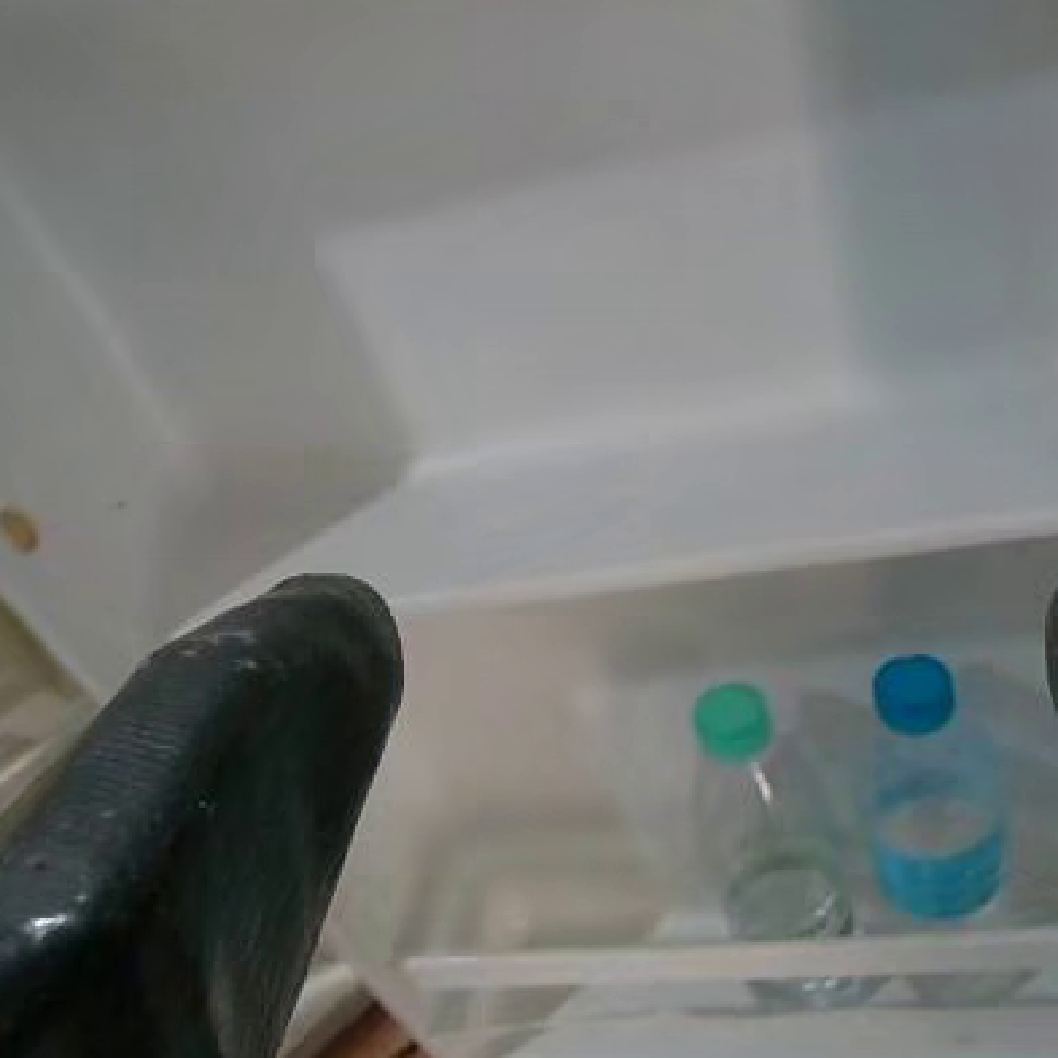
Operator: What does the green cap at (736, 728) measure across? In metres, please.
Robot: 0.030
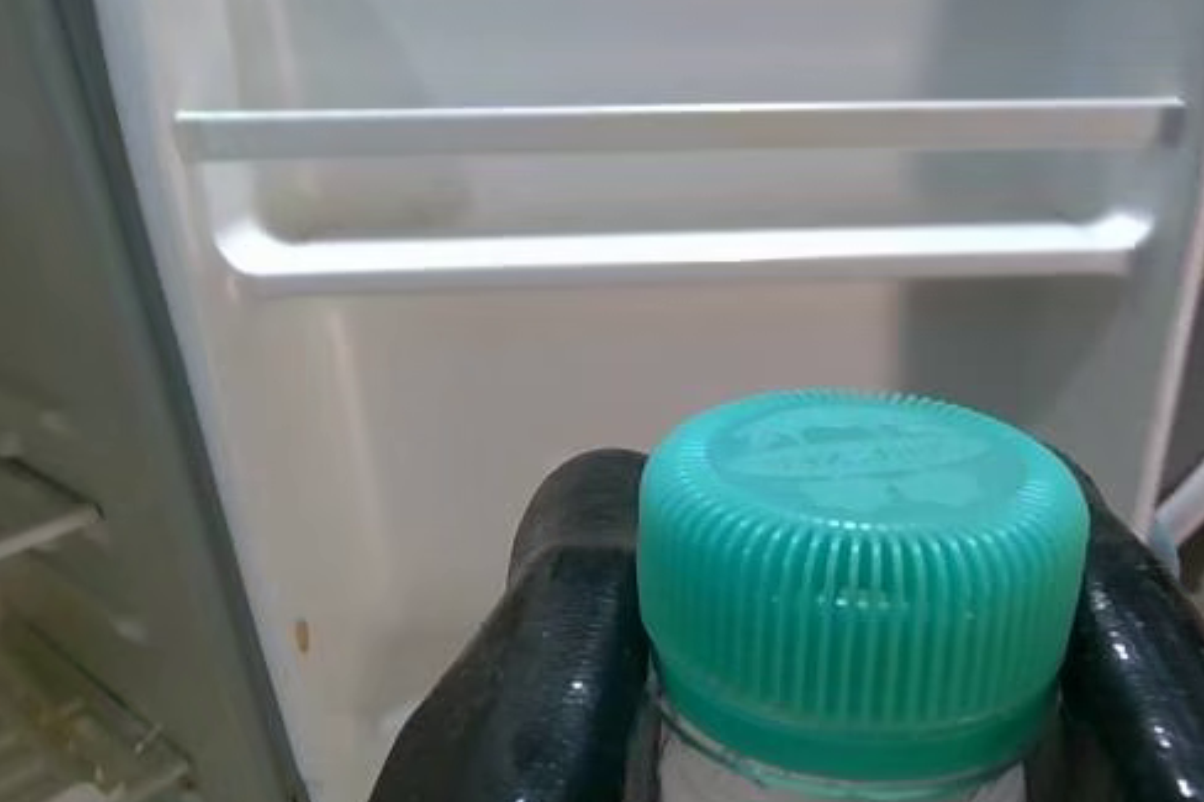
Operator: What does the ribbed teal cap at (864, 561) measure across? In metres, please.
Robot: 0.029
